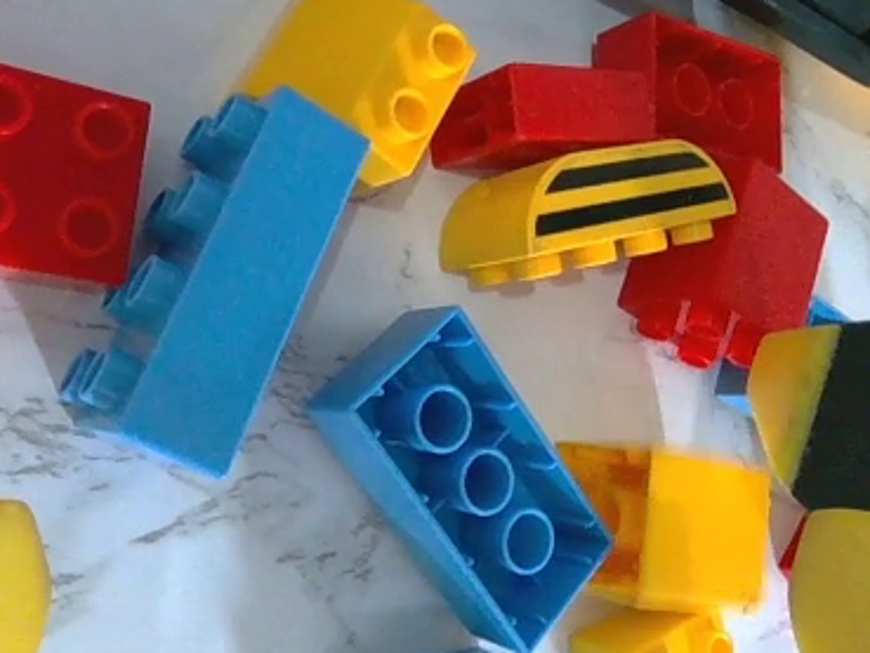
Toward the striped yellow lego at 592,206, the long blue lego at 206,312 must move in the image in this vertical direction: up.
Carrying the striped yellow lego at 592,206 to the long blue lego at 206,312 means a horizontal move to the left in the frame.
